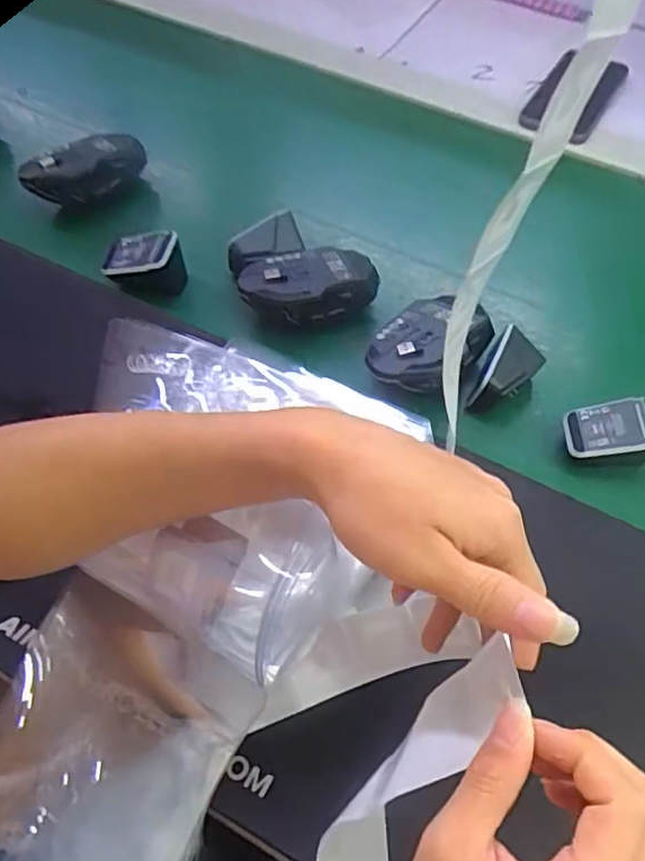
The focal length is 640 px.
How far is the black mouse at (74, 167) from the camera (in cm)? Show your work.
Opposite edges: (27, 191), (144, 147)
Actual size ≈ 13.3 cm
Size in the image = √((144 - 27)² + (191 - 147)²) = 125 px
Depth = focal length · actual size / size in the image = 640 · 13.3 / 125 = 68.1 cm
